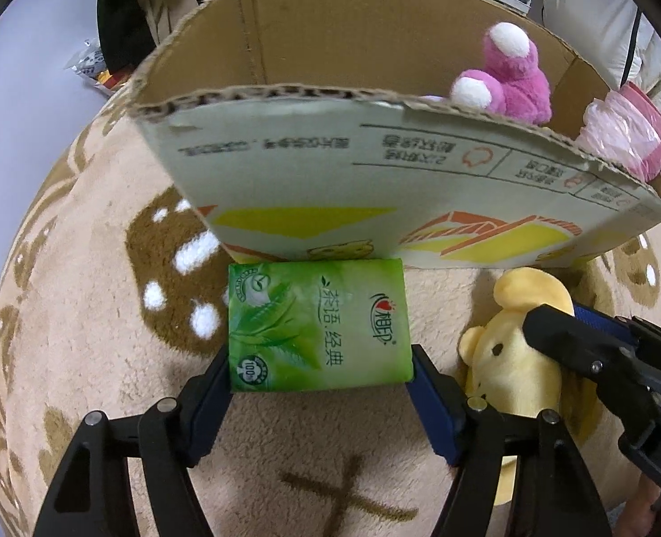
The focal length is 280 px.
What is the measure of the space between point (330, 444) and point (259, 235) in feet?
0.328

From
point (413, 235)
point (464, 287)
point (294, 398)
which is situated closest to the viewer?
point (413, 235)

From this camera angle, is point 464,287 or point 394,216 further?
point 464,287

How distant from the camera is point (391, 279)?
0.109 meters

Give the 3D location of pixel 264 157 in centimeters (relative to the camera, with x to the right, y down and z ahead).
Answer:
(-1.4, -2.3, 5.3)

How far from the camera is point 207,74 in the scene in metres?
0.071

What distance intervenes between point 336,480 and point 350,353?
0.072 meters

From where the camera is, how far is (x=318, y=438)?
0.371 ft

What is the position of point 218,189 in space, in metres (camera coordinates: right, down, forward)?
(-0.028, -0.020, 0.064)

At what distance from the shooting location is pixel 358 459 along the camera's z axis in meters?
0.110

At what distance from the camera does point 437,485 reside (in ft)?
0.339

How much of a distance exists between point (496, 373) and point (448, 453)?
46 millimetres

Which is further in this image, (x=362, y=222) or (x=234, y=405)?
(x=234, y=405)

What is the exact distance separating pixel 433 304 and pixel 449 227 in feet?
0.191

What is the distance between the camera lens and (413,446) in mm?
112

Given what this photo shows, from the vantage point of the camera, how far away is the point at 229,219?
8.2cm

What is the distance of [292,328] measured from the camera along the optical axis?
0.099m

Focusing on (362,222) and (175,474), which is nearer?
(175,474)

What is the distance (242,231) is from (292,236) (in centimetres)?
1.8

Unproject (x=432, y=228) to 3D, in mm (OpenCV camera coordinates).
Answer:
(36, -14, 93)

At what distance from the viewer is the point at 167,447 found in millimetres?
51

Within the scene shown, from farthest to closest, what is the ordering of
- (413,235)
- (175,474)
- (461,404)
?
(413,235), (461,404), (175,474)

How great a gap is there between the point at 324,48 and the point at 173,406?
8.05 inches
